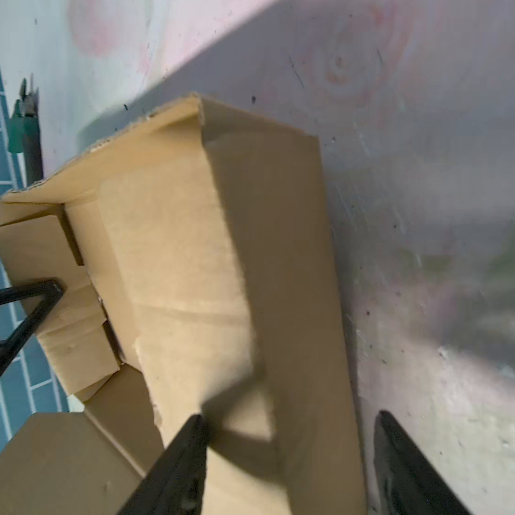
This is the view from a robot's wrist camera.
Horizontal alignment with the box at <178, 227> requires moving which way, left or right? left
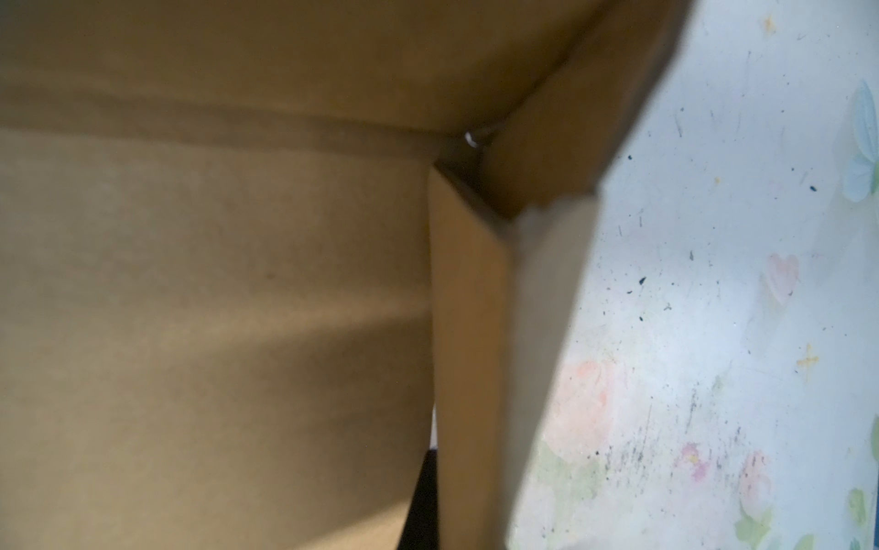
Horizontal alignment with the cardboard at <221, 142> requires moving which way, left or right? left
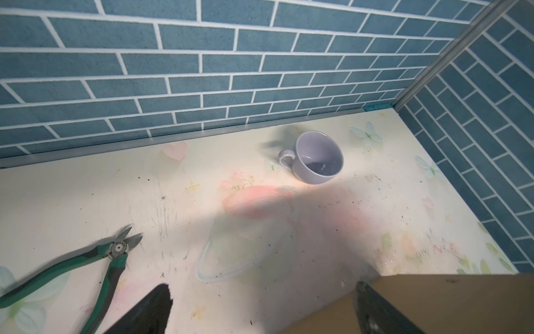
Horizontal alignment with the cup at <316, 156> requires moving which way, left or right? right
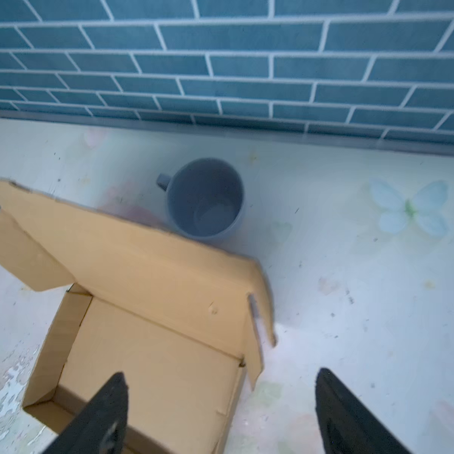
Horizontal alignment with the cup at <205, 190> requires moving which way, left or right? left
